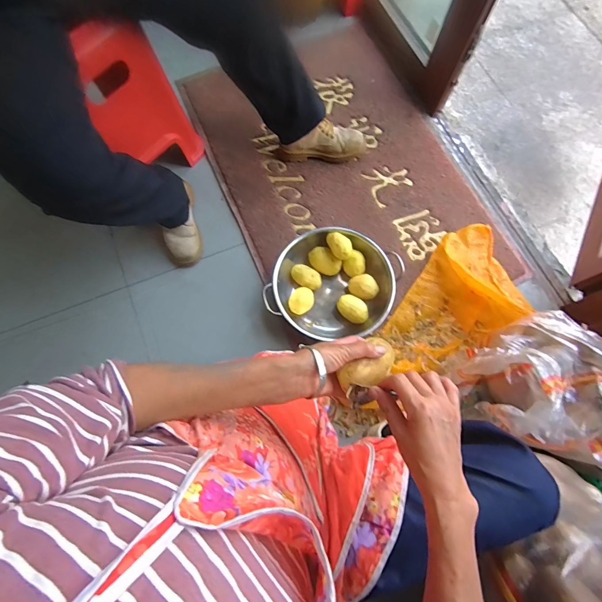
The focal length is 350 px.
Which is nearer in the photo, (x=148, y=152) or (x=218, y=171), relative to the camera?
(x=148, y=152)

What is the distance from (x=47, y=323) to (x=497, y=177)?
1414 mm

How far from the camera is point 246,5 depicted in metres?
0.713

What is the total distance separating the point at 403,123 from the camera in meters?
1.125

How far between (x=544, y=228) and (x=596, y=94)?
650 mm

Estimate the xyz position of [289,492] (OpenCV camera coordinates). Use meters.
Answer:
(-0.013, 0.207, 0.377)

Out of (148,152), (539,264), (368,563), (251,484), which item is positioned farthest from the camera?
(539,264)

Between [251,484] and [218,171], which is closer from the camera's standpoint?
[251,484]

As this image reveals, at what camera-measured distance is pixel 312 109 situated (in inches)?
37.48

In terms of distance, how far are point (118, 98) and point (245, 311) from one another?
1.972ft

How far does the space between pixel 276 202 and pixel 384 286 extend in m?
0.406

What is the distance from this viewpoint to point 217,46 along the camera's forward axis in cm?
79.0

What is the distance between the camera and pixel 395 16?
108.7 cm

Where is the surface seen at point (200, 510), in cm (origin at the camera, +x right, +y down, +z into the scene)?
(-6.7, 13.9, 23.1)

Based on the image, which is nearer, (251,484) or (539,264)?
(251,484)

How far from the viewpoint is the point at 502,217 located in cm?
105.8

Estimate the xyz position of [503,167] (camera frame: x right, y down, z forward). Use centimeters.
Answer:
(74.1, -48.5, 127.0)

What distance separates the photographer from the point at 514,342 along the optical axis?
75.4cm

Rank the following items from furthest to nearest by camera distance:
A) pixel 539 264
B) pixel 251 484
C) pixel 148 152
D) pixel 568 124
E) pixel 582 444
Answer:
pixel 568 124 → pixel 539 264 → pixel 148 152 → pixel 582 444 → pixel 251 484

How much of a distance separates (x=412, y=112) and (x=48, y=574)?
4.308 feet

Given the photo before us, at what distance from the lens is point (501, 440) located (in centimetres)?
47.9

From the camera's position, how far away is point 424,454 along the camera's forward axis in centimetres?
33.9

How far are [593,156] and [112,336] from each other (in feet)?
5.770
